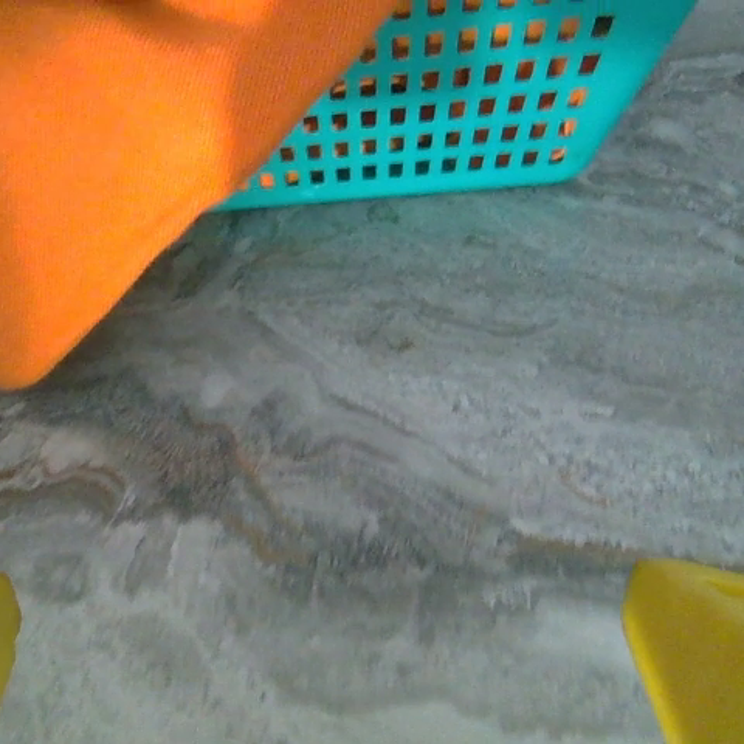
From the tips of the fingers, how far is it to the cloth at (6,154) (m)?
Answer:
The fingertips are 0.134 metres from the cloth.
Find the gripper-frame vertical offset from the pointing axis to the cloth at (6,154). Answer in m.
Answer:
It's 0.056 metres up in the gripper's frame.
